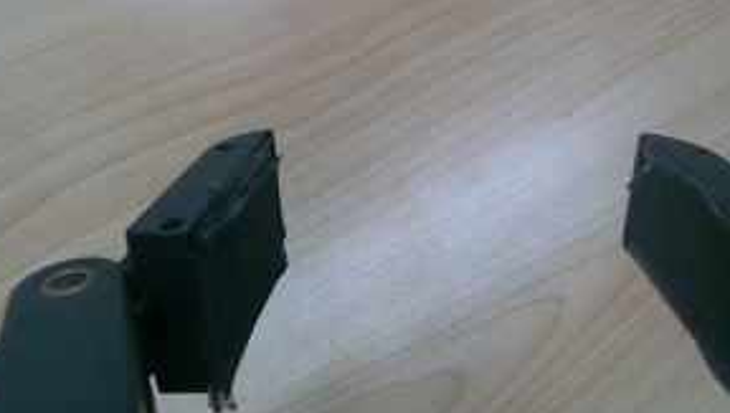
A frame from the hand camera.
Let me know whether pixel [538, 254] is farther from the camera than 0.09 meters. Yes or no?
Yes.
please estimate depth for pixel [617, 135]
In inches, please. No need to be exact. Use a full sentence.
From the lens, pixel [617, 135] is about 8 inches away.
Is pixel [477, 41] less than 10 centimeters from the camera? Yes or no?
No.
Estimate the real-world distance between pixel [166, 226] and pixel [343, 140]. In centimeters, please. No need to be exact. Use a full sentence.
The distance separating pixel [166, 226] and pixel [343, 140] is roughly 12 centimeters.
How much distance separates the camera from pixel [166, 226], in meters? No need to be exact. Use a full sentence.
The estimated depth of pixel [166, 226] from the camera is 0.08 meters.
